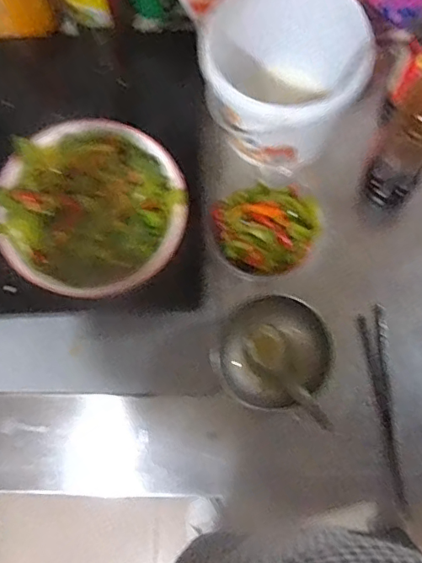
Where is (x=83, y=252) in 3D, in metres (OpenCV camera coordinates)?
(-0.130, -0.029, 0.555)

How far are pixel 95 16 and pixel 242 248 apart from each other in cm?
32.7

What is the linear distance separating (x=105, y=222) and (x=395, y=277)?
1.138 feet

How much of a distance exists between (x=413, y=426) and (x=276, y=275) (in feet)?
0.771

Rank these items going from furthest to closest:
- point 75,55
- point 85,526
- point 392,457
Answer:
point 85,526
point 75,55
point 392,457

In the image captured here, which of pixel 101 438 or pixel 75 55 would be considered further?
pixel 75 55

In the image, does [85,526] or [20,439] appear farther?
[85,526]

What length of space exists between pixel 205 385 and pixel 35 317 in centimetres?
21.1

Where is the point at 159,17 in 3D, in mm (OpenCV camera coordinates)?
(-65, -336, 722)

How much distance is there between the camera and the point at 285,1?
59.3 cm

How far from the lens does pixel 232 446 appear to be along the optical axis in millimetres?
600

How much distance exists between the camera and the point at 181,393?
612 millimetres

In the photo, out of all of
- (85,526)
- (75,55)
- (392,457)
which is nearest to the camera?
(392,457)

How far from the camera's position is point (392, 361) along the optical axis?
616mm

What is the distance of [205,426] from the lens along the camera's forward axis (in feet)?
1.989

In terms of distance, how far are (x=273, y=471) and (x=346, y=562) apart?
29.4 centimetres

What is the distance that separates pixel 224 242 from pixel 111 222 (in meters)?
0.144

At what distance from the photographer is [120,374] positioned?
2.026 feet

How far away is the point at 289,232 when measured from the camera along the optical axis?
0.626 meters

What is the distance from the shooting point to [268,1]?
59.8 cm

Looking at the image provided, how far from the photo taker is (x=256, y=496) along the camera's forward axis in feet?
1.932

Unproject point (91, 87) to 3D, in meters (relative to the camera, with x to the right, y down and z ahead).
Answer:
(-0.174, -0.282, 0.817)
